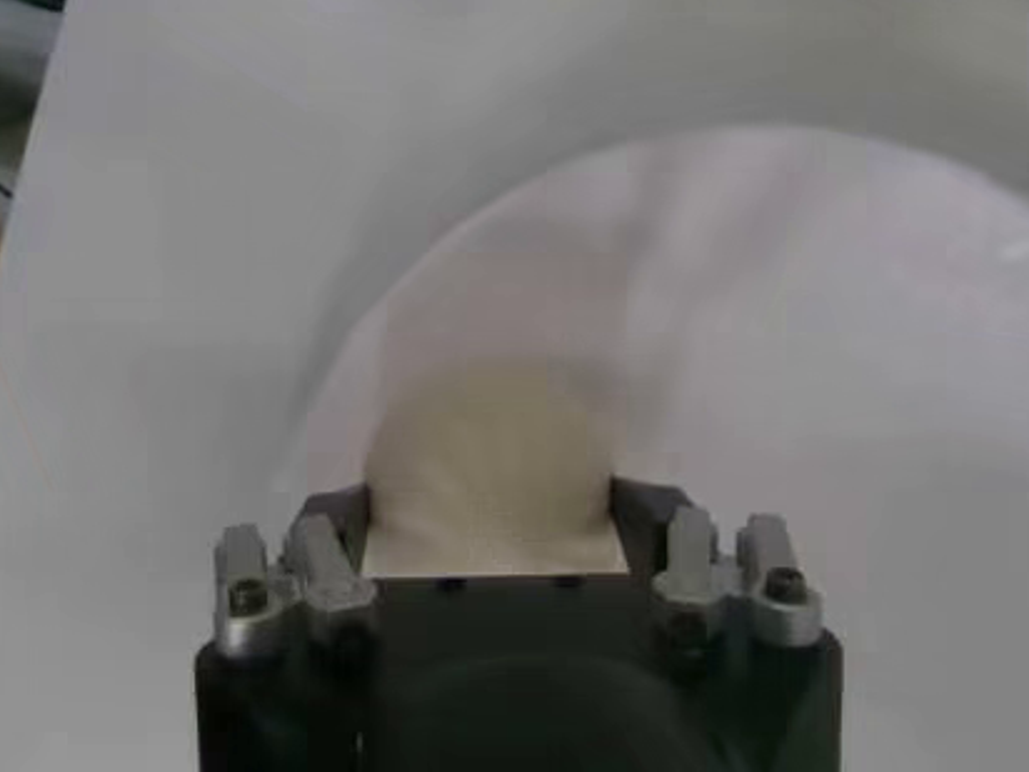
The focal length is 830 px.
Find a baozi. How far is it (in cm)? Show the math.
Position in the image: (493, 465)
Edges: (365, 468), (613, 468)
Apparent size = 613 - 365 = 248 px
Real size: about 7.1 cm
Distance = focal length * real size / apparent size = 830 * 7.1 / 248 = 23.8 cm
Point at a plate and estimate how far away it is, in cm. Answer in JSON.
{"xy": [967, 405], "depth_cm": 27.4}
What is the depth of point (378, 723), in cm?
12.3
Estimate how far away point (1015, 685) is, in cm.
26.9
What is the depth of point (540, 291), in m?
0.269
